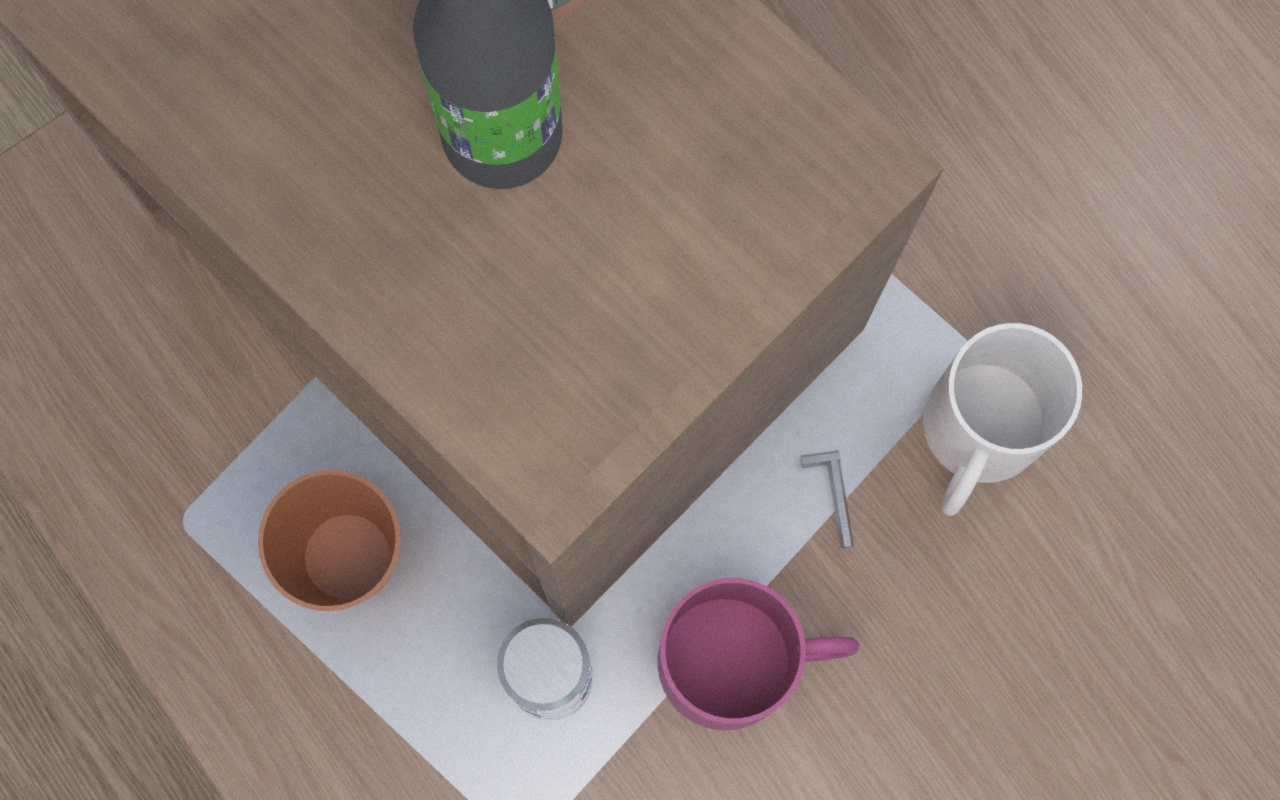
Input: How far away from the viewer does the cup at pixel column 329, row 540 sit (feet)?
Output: 4.4 feet
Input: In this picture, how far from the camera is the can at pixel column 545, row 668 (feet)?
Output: 3.9 feet
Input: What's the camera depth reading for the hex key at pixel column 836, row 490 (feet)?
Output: 4.4 feet
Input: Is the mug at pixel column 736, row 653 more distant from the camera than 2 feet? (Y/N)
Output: Y
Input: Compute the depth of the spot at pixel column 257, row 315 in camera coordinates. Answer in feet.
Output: 4.4 feet
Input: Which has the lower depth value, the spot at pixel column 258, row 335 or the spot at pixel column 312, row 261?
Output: the spot at pixel column 312, row 261
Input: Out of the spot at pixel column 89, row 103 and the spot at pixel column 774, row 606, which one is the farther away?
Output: the spot at pixel column 774, row 606
